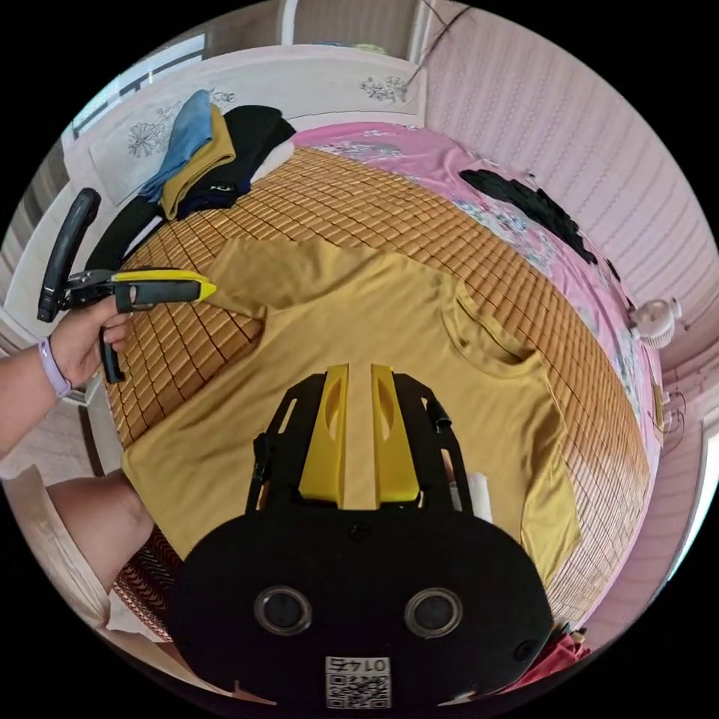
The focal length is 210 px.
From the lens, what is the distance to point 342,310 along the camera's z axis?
0.257 m

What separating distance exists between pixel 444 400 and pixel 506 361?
0.449ft

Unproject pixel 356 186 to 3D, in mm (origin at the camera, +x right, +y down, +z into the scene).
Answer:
(-5, -431, 397)

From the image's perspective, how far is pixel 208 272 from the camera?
0.279m

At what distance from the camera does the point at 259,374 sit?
0.725ft

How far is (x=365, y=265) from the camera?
0.944 ft

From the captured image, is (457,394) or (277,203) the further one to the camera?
(277,203)

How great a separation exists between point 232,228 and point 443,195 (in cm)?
52.4

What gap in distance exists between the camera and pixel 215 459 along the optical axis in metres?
0.181

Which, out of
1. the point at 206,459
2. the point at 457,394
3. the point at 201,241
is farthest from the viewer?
the point at 201,241

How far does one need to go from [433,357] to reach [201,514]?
330 millimetres

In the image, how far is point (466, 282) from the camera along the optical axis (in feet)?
1.036

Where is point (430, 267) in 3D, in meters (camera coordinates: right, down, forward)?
(0.115, -0.158, 0.305)

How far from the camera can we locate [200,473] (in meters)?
0.172

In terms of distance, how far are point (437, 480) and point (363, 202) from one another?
0.499 m

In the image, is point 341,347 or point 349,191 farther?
point 349,191

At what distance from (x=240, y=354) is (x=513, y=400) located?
368 mm

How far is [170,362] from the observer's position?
225mm

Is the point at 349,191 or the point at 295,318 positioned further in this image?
the point at 349,191

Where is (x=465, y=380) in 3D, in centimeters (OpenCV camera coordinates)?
(13.4, 1.9, 24.4)

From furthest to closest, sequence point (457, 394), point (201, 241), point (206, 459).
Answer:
point (201, 241), point (457, 394), point (206, 459)

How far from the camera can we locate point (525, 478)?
0.205m

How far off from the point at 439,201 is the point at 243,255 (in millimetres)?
467
